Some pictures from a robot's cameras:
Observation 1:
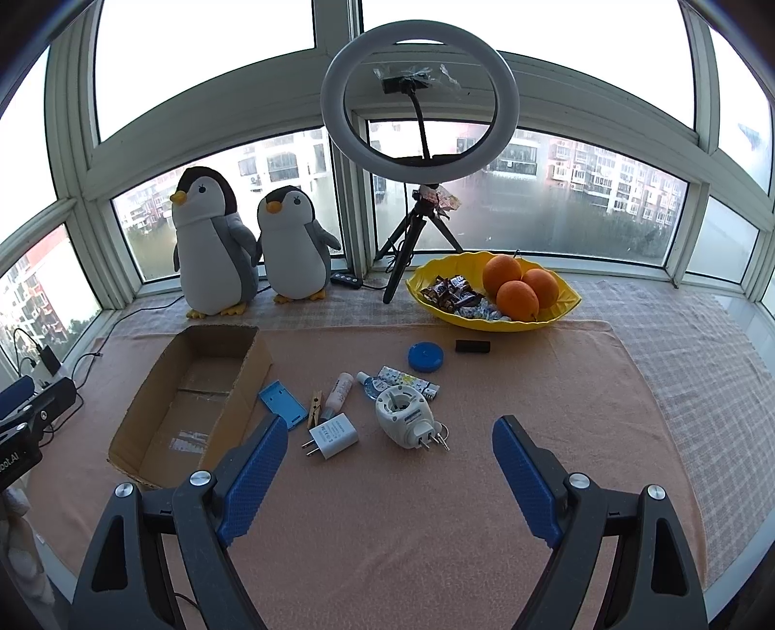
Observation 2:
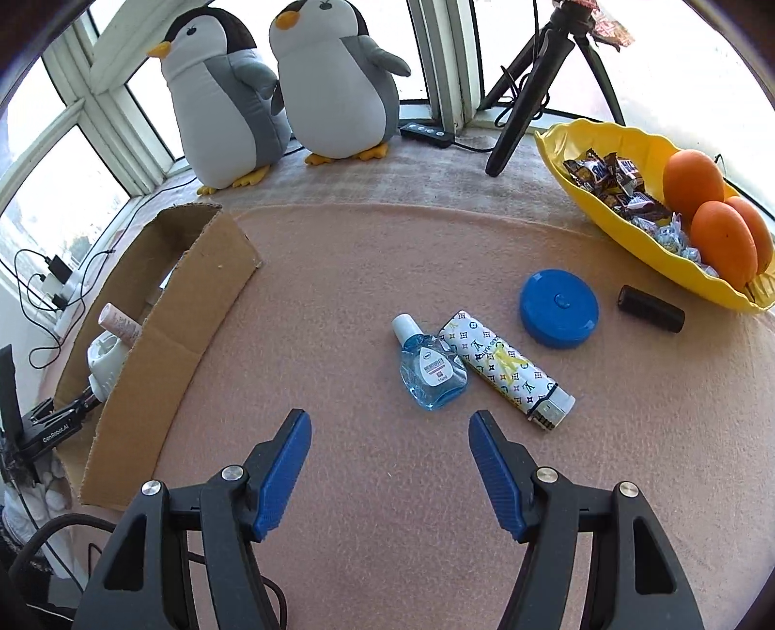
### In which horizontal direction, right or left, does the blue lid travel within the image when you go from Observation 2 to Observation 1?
left

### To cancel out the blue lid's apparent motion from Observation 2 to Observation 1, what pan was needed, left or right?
left

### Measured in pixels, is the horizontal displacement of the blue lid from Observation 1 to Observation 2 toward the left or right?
right

